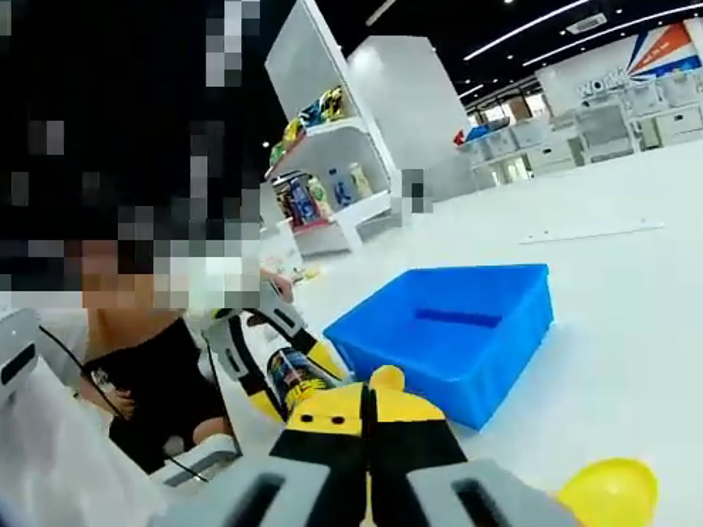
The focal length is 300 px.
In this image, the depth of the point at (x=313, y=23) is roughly one hundred fifteen centimetres.
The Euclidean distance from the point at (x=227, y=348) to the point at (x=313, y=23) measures one hundred fifty-six centimetres.
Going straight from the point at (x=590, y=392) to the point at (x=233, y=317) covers thirty-six centimetres.
